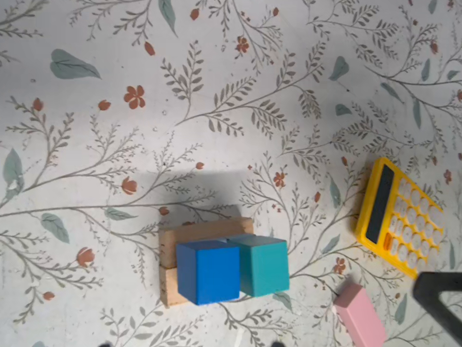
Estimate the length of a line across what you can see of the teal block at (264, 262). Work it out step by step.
Physical span: about 3.3 cm
Edges: (240, 268), (288, 257)
Span in pixels = sqrt((288 - 240)^2 + (268 - 257)^2) = 49 px
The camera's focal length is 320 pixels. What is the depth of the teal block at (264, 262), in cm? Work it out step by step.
Distance from the camera = focal length * physical span / span in pixels = 320 * 3.3 / 49 = 21.6 cm
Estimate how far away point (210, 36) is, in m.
0.265
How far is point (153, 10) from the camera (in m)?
0.244
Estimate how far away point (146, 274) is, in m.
0.234
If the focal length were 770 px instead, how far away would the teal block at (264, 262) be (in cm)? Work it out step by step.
Distance from the camera = focal length * physical span / span in pixels = 770 * 3.3 / 49 = 51.9 cm
